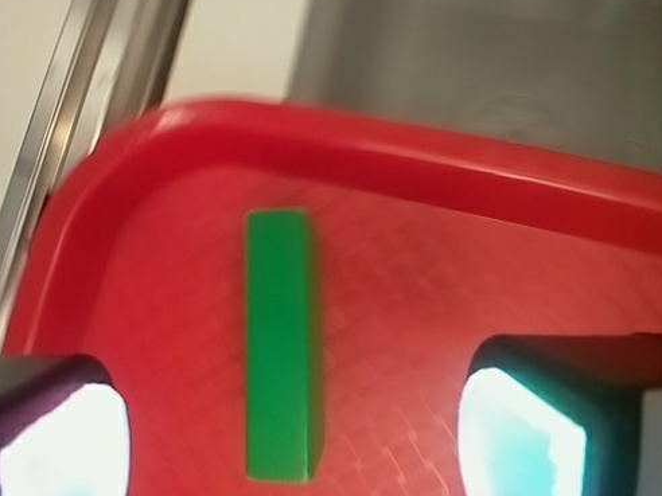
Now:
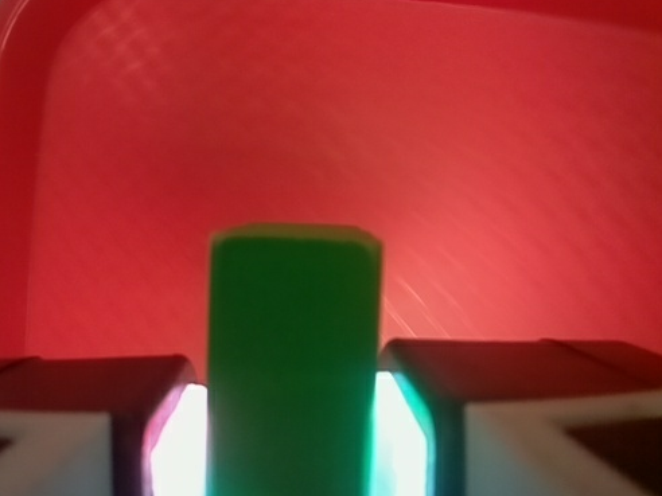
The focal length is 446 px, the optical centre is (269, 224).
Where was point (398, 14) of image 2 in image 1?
[540, 267]
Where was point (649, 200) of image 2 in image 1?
out of view
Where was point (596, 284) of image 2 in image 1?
out of view
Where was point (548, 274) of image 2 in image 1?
out of view
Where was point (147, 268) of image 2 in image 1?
out of view
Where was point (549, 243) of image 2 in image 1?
out of view
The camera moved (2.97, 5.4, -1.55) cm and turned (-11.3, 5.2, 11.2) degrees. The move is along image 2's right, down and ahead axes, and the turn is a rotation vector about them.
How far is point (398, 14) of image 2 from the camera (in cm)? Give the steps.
Match in image 1: (540, 267)
Lens distortion: too large to triangulate
Depth ≈ 18.4 cm
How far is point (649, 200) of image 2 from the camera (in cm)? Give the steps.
Match in image 1: out of view, so can't triangulate
Depth ≈ 18.2 cm
